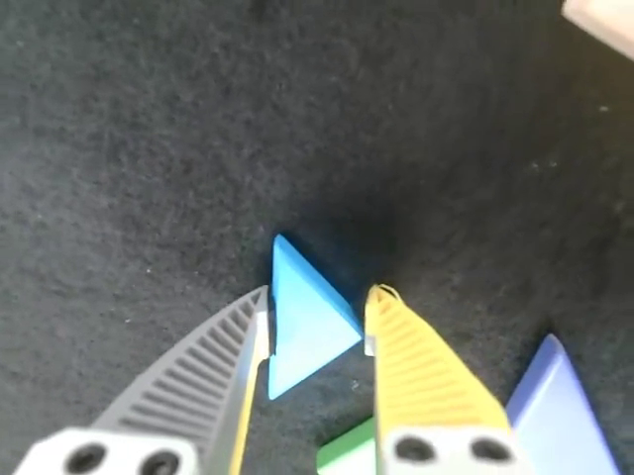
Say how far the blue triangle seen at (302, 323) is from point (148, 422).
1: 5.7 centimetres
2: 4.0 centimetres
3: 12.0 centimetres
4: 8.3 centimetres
2
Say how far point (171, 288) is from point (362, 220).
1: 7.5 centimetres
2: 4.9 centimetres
2
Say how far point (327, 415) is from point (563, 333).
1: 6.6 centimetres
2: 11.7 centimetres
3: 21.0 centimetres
1
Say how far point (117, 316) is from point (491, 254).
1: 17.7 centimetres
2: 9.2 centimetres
2
